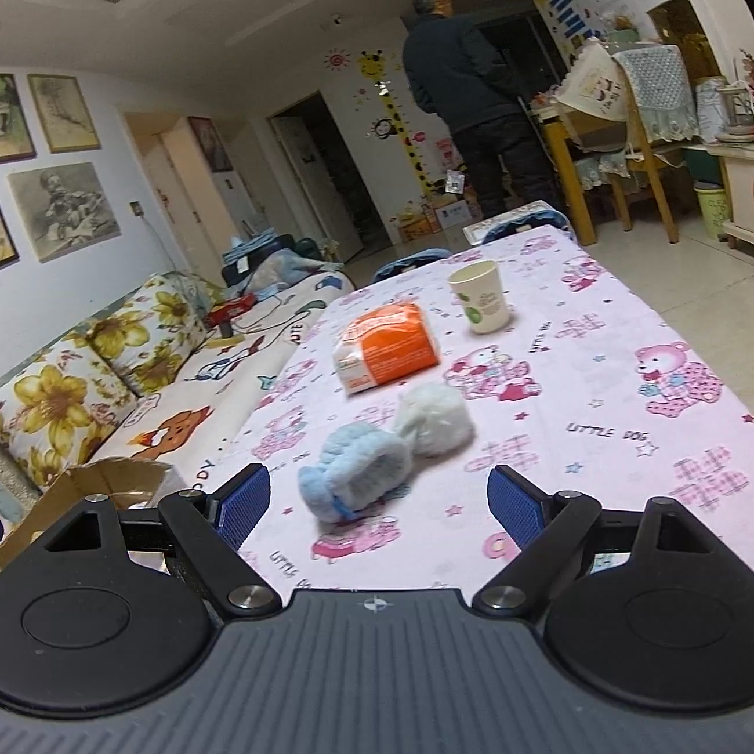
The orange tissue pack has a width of 0.115 m.
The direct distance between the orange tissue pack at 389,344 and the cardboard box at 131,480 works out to 0.305 m.
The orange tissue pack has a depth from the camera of 0.478 m.
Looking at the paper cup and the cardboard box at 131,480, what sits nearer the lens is the cardboard box.
